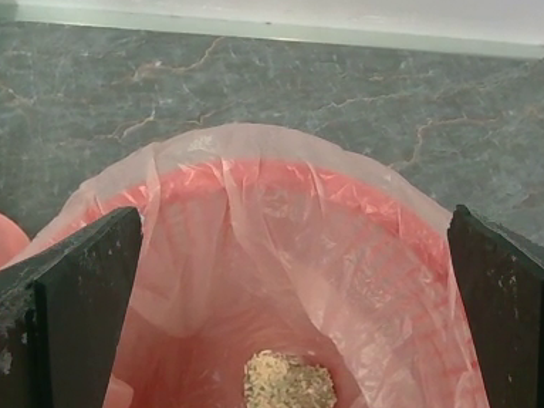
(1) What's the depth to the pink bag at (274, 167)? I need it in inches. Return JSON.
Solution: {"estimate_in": 11.5}
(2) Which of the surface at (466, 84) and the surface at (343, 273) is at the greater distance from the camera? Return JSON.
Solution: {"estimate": "surface at (466, 84)"}
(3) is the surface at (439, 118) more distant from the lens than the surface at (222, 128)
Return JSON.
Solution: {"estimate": true}
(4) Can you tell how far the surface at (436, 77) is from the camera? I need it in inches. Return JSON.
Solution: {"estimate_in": 23.7}
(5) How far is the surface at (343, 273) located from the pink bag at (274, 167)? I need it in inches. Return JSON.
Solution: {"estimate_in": 3.0}
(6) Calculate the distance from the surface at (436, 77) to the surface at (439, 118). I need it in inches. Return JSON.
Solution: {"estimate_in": 2.1}
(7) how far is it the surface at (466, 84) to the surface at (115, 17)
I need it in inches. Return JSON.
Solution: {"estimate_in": 15.4}
